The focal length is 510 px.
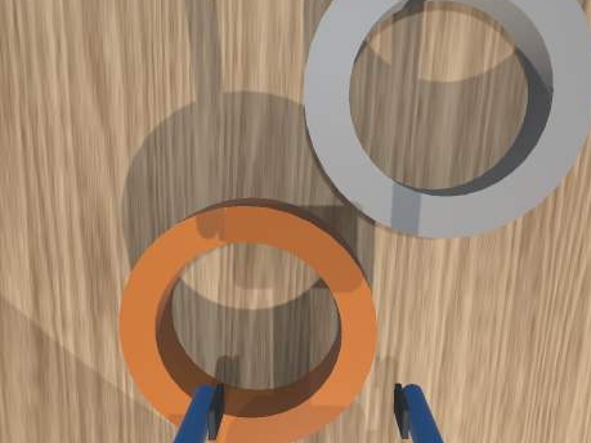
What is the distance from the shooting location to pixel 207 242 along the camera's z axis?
20.4cm

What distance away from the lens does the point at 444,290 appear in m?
0.227

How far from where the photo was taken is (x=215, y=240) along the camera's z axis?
20.3 centimetres

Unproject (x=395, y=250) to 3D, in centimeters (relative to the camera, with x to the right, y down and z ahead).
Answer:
(4.4, 1.3, 22.5)

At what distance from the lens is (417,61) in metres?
0.210

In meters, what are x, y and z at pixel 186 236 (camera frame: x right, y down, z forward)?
(-0.042, 0.006, 0.204)

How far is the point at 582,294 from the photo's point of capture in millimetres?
224

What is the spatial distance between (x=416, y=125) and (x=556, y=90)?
0.055 meters

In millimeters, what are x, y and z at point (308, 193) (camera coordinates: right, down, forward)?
(6, -12, 222)

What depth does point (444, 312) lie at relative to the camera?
228 millimetres

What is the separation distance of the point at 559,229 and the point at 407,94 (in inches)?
3.53

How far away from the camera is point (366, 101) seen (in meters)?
0.214

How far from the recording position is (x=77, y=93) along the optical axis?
0.722ft

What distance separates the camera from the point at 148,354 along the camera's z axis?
21.3 centimetres
